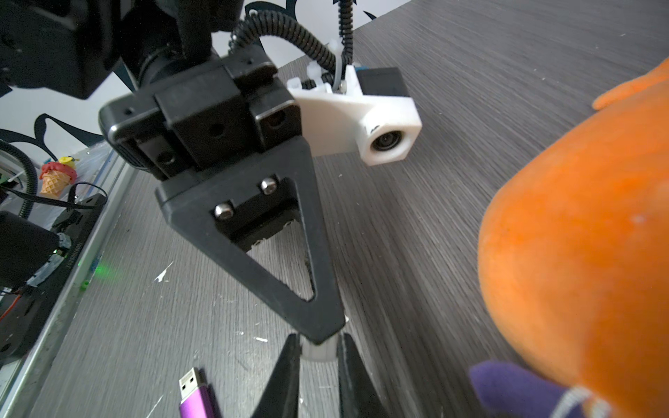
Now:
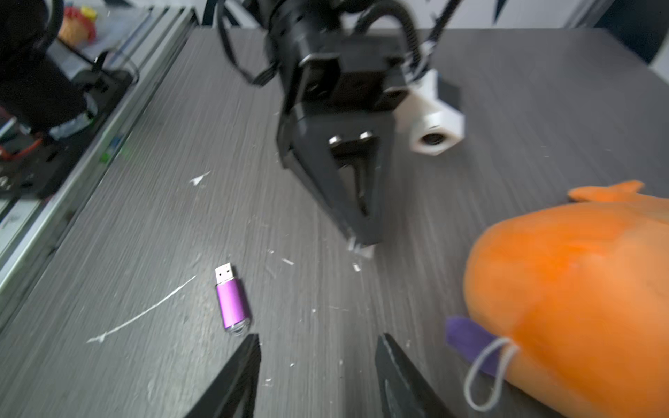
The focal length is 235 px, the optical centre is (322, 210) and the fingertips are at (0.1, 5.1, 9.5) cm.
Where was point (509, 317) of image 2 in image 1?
[567, 351]
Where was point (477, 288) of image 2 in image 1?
[503, 307]
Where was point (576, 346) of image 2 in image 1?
out of view
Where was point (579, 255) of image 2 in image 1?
[637, 196]
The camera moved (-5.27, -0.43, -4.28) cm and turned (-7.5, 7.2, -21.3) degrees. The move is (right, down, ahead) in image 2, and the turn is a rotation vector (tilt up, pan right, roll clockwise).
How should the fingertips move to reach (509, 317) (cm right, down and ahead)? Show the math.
In image 1: (567, 351)
Lens distortion: small
Without the rotation = (567, 351) rotated by (7.5, -7.2, 21.3) degrees = (448, 361)
Disparity in x = 448 − 509 = -61 px
Pixels from centre = 448 − 322 = 126 px
Depth = (focal length × move right − pixels from centre × move ahead) ÷ disparity = (235 × (-5.27) − 126 × (-4.28)) ÷ (-61) = (-1238.45 − (-539.28)) ÷ (-61) = -699.17 ÷ (-61) = 11.5 cm
Right of the camera ≈ 9.2 cm
Down from the camera ≈ 4.9 cm
Offset = (right, down, depth) − fingertips = (9.2, 4.9, 11.5) − (0.1, 5.1, 9.5) = (9.1, -0.2, 2.0) cm
Between the fingers? no
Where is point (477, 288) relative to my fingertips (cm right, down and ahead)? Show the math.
In image 1: (503, 307)
Lens distortion: small
Without the rotation = (503, 307) rotated by (7.5, -7.2, 21.3) degrees = (417, 314)
Disparity in x = 417 − 477 = -60 px
Pixels from centre = 417 − 322 = 95 px
Depth = (focal length × move right − pixels from centre × move ahead) ÷ disparity = (235 × (-5.27) − 95 × (-4.28)) ÷ (-60) = (-1238.45 − (-406.6)) ÷ (-60) = -831.85 ÷ (-60) = 13.9 cm
Right of the camera ≈ 9.2 cm
Down from the camera ≈ 4.3 cm
Offset = (right, down, depth) − fingertips = (9.2, 4.3, 13.9) − (0.1, 5.1, 9.5) = (9.1, -0.8, 4.4) cm
Between the fingers? no
